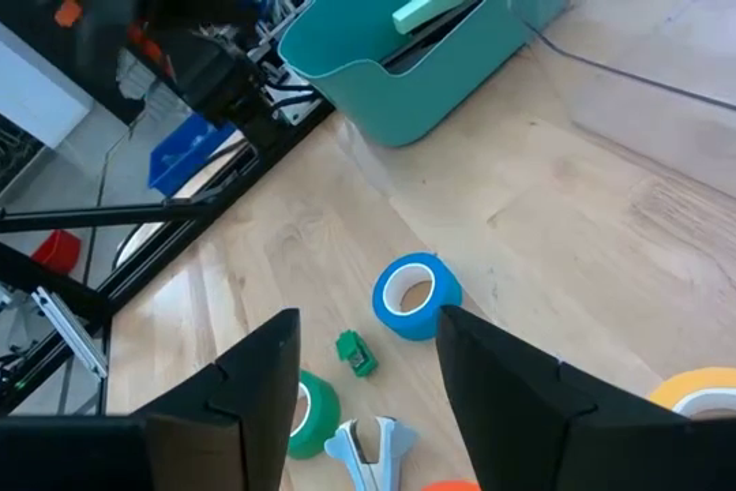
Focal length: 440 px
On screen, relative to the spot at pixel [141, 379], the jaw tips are higher.
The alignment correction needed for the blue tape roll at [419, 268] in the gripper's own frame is 2 inches to the right and 3 inches down.
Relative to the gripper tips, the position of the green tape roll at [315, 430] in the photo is lower.
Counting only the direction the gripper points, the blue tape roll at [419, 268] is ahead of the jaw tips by 8 inches.
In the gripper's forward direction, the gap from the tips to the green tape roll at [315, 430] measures 6 inches.
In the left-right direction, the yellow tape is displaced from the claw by 6 inches to the right.
